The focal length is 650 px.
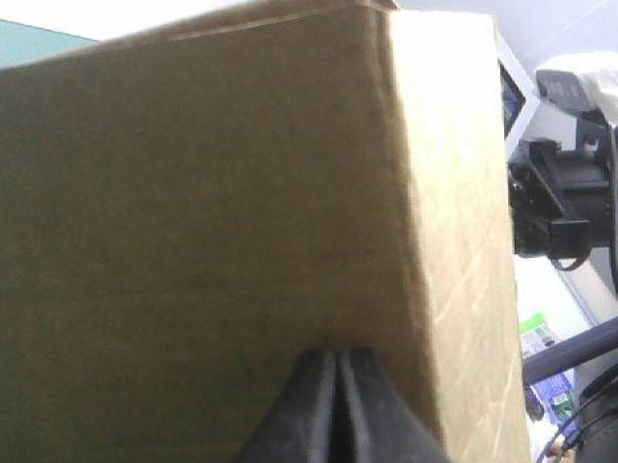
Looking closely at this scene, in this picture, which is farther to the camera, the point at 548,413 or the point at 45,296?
the point at 548,413

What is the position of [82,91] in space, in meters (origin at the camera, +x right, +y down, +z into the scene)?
(-0.040, -0.025, 0.116)

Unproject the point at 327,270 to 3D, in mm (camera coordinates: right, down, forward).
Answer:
(3, 7, 113)

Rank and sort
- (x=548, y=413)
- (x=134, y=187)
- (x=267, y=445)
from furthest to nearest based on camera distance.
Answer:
(x=548, y=413), (x=134, y=187), (x=267, y=445)

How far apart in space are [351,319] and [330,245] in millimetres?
14

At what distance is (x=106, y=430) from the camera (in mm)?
137

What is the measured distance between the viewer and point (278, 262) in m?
0.115

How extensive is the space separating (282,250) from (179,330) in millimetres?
27

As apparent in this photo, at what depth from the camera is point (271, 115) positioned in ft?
0.353

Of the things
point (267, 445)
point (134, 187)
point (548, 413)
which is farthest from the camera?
point (548, 413)

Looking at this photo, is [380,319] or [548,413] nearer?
[380,319]

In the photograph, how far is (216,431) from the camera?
129 mm

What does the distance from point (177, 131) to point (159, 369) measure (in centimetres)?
4.7

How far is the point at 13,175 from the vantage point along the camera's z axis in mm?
126

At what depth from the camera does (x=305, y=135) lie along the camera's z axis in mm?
107

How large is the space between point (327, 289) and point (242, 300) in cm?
1.6

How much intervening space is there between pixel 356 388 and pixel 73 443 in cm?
7.3

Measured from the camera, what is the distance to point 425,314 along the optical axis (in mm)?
112

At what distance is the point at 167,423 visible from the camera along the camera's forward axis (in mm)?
131

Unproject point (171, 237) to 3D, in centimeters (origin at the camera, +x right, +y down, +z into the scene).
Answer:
(-2.5, 0.1, 12.0)

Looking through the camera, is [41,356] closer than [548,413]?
Yes

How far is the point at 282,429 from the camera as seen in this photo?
0.290 feet

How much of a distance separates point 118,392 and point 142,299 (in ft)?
0.071
